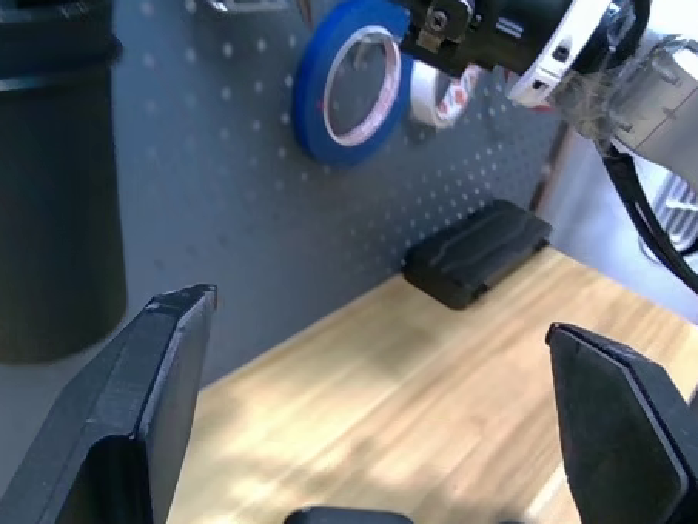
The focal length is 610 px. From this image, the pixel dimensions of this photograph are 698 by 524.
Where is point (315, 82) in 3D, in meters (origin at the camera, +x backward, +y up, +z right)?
(-0.381, 0.111, -0.022)

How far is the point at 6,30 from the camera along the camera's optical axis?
14.9 cm

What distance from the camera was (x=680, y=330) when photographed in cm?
65.3

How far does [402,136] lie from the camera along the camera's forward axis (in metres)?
0.513

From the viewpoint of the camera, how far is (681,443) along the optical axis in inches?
3.26

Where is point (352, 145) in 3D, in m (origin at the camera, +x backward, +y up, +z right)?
(-0.441, 0.083, 0.001)

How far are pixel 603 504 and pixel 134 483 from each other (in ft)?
0.239

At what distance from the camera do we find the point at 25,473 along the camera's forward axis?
0.070 meters

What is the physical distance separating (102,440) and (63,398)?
0.42 inches

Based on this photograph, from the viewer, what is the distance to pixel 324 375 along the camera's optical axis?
509 millimetres

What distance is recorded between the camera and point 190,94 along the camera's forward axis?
327 millimetres

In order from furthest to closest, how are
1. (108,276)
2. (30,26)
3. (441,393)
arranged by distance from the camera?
(441,393) → (108,276) → (30,26)

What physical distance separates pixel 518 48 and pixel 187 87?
177 millimetres

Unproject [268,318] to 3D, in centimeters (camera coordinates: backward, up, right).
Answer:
(-48.5, -4.6, -6.6)

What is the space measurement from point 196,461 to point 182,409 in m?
0.356

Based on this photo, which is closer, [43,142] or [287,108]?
[43,142]

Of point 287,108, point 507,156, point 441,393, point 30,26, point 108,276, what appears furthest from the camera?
point 507,156

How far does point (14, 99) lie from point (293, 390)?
0.366m

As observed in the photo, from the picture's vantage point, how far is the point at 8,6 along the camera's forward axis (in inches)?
7.78

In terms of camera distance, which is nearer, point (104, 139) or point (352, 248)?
point (104, 139)

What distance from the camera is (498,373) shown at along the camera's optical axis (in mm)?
538

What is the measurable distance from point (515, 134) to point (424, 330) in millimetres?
278

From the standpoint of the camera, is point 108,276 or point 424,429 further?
point 424,429
